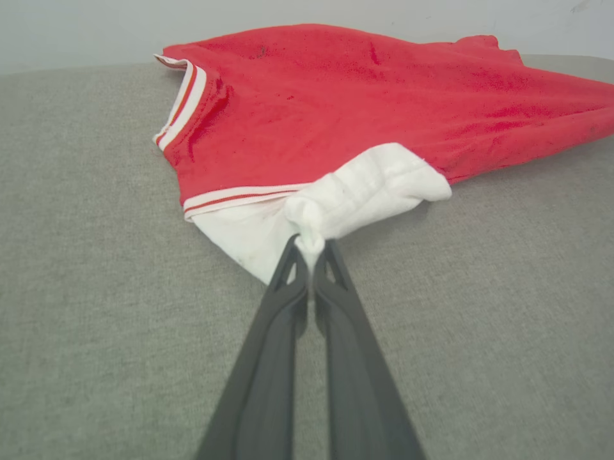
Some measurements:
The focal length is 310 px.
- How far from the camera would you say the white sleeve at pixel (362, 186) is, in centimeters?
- 16.6 centimeters.
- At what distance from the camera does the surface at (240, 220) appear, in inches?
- Its depth is about 7.4 inches.
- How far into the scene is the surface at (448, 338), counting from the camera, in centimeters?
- I'd estimate 17.5 centimeters.
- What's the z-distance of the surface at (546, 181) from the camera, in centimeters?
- Close to 24.9 centimeters.
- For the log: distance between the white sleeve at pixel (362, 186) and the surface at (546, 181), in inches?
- It's about 7.5 inches.
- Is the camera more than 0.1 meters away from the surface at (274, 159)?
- Yes.
